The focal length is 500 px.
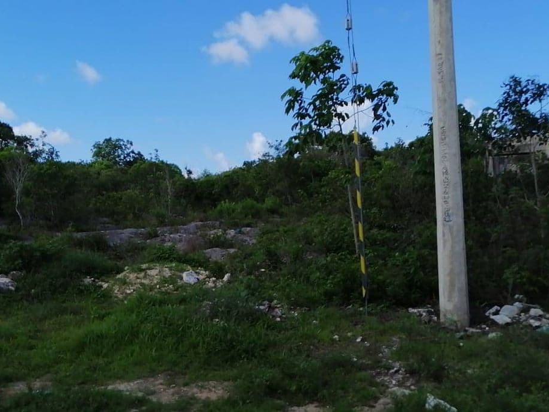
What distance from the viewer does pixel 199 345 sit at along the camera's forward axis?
194 inches

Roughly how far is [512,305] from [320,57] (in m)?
4.16

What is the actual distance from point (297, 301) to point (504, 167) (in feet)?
12.7

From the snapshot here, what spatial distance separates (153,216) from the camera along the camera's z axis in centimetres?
1751

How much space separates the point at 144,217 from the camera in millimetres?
17674

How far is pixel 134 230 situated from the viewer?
14.6 meters

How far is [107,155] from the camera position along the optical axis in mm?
36300

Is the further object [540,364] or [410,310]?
[410,310]

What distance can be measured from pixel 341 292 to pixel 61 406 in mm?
4296

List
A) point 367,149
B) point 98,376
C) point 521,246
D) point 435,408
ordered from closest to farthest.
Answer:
1. point 435,408
2. point 98,376
3. point 521,246
4. point 367,149

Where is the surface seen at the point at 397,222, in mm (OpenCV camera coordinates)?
(2151, 287, 9045)

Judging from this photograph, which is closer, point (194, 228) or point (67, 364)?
point (67, 364)

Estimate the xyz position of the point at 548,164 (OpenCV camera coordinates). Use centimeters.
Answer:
(400, -61, 768)

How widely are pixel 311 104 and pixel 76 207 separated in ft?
39.0

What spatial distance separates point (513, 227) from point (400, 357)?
3.29m

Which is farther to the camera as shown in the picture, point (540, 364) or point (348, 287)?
point (348, 287)

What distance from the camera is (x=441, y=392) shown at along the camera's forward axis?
156 inches

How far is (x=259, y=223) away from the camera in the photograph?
51.0 ft

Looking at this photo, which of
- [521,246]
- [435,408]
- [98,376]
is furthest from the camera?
[521,246]

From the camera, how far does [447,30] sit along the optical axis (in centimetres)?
600

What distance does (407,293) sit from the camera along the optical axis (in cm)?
684

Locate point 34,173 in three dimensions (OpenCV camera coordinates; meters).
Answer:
(-7.94, -1.08, 16.18)

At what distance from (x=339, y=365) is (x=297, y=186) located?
14276 millimetres
